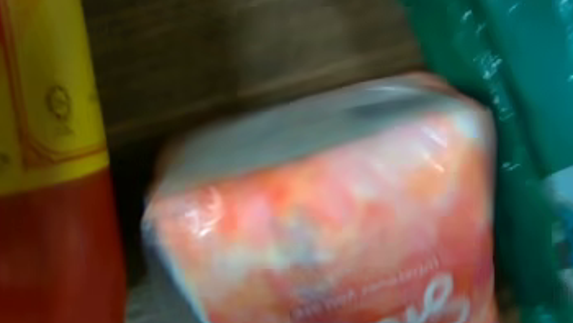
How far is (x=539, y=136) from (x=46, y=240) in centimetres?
8.7

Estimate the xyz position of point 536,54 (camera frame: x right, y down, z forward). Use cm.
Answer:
(4.6, -2.0, 9.5)

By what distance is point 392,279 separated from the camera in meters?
0.09

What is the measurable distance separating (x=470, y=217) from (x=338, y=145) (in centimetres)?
2.7

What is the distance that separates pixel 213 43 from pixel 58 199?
0.04 metres

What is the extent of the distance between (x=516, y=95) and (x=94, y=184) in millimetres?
76

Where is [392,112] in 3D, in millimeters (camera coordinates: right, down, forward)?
(19, -9, 93)

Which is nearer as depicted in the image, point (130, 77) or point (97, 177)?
point (97, 177)

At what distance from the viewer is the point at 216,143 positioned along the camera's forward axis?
101mm

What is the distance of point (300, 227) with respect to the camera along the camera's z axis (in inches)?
3.45

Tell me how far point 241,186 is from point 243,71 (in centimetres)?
3.1

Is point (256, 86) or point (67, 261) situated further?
point (256, 86)

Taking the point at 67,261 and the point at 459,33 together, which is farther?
the point at 459,33

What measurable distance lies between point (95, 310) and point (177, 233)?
1.7 cm

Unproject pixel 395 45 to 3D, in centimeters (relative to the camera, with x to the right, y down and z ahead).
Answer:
(2.2, -2.3, 10.7)

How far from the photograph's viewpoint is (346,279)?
8.9 centimetres

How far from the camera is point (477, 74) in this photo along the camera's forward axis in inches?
3.95

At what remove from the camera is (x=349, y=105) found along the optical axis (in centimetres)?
10.0

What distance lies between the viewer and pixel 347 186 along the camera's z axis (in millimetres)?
87

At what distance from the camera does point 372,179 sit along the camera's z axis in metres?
0.09

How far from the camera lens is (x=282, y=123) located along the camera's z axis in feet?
0.33
